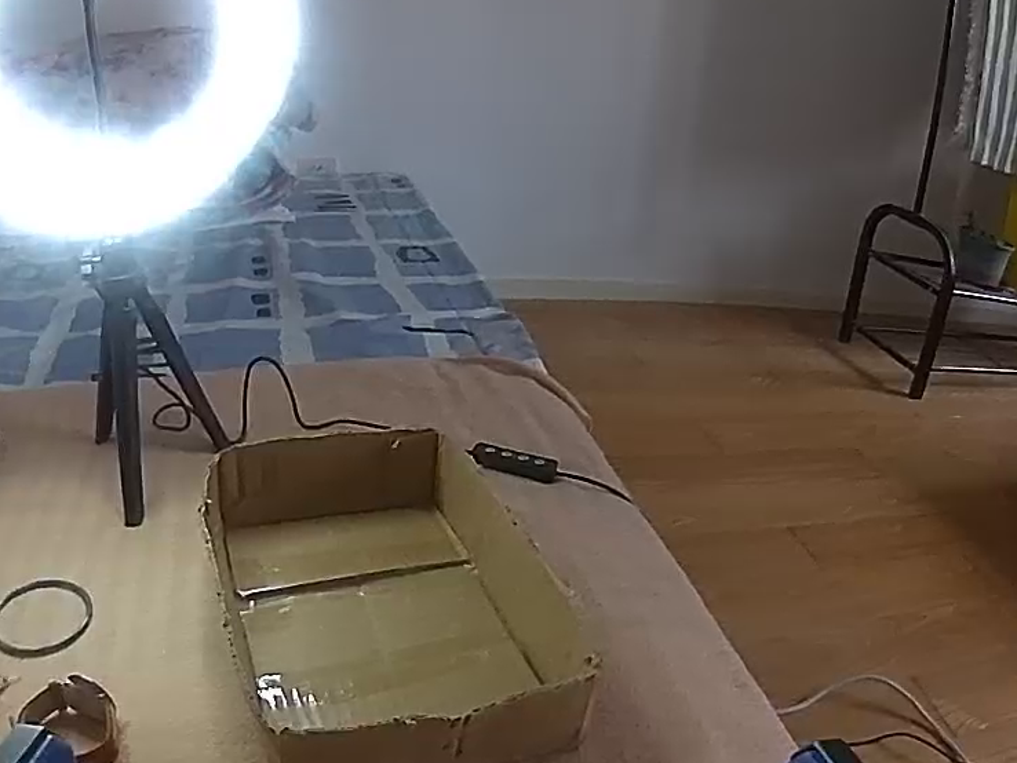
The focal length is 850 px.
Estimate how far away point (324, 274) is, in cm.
114.3
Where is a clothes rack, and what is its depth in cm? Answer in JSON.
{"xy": [922, 272], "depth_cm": 170.7}
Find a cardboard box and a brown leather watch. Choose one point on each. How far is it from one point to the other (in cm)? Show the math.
Cardboard box: at (401, 632), depth ≈ 50.0 cm
Brown leather watch: at (72, 707), depth ≈ 42.9 cm
Difference across the image ≈ 18.4 cm
Depth difference = 50.0 - 42.9 = 7.1 cm
Straight-line distance = √(difference across the image² + depth difference²) = √(18.4² + 7.1²) = 19.7 cm
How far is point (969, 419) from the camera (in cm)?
160.5
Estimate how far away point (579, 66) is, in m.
1.719
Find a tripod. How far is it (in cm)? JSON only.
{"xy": [126, 302], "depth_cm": 58.0}
